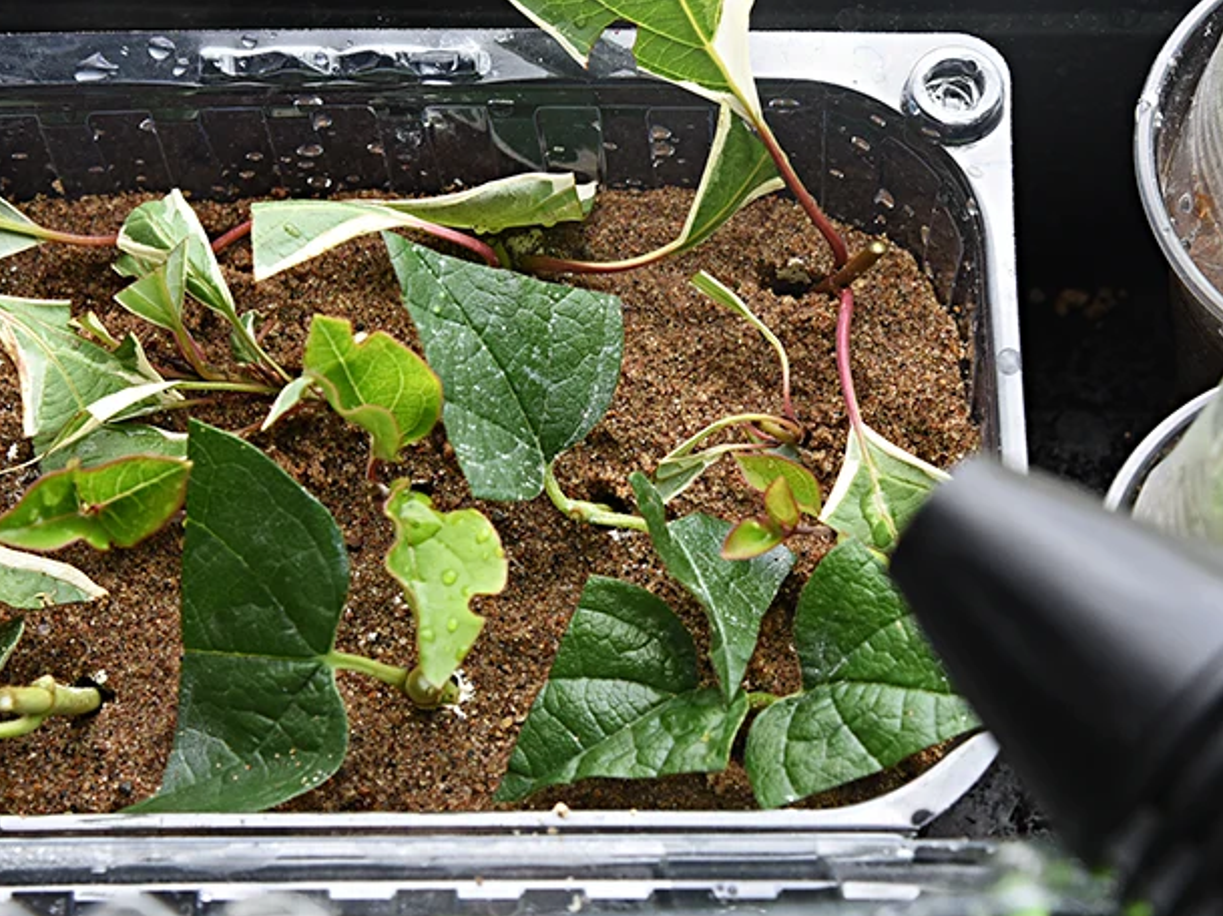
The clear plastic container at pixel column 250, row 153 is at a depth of 46.2 centimetres.
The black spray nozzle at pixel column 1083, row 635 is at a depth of 29.4 centimetres.
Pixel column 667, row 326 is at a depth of 45.5 centimetres.
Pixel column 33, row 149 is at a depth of 46.2 centimetres.
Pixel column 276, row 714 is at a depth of 40.1 centimetres.
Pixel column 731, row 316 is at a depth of 45.6 centimetres.
